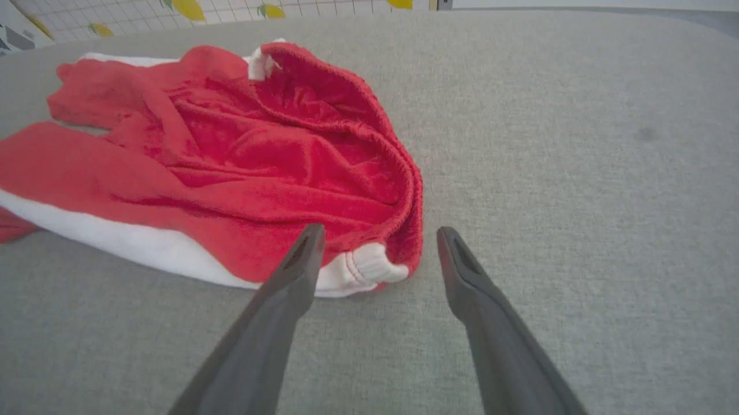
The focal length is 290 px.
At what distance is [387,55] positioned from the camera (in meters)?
0.25

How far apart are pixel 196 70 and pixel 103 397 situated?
0.22 m

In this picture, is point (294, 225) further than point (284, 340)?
Yes

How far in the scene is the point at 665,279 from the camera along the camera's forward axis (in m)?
0.13

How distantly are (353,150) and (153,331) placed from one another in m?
0.14

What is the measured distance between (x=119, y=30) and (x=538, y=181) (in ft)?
4.08

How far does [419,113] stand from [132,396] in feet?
0.75

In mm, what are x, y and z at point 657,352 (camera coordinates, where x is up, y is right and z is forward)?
(-64, 124, 118)

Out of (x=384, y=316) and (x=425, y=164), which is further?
(x=425, y=164)

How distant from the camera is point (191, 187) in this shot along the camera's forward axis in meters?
0.16

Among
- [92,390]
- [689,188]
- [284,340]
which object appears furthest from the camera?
[689,188]

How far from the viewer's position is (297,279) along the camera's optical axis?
0.258 feet

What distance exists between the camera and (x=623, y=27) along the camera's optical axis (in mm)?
260

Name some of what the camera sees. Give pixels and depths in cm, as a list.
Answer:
- garment (260,149): 16.4 cm

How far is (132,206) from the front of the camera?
15.7cm

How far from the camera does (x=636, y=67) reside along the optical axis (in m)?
0.22

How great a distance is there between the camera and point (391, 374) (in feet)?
0.41

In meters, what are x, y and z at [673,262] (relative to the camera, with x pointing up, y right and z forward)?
(-0.028, 0.150, 0.136)
